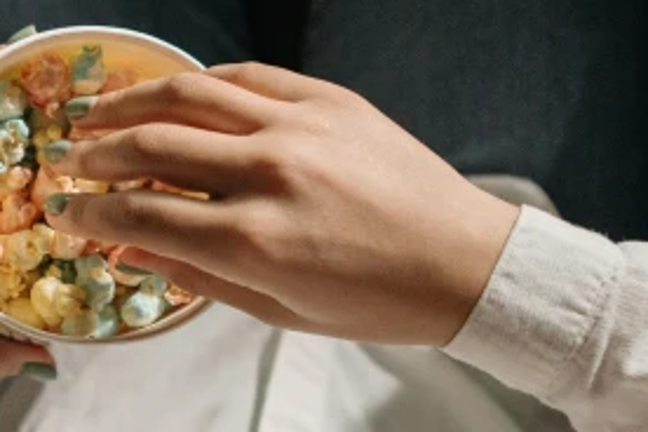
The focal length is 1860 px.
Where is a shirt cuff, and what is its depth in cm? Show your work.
Position in the image: (538, 301)
Edge pixels: (491, 376), (583, 228)
Size in pixels = √((583 - 491)² + (376 - 228)²) = 174 px
True size ≈ 6.1 cm
Depth = focal length × true size / size in pixels = 1860 × 6.1 / 174 = 65.2 cm
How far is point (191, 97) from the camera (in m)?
0.631
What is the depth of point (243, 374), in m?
0.785
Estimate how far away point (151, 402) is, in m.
0.790
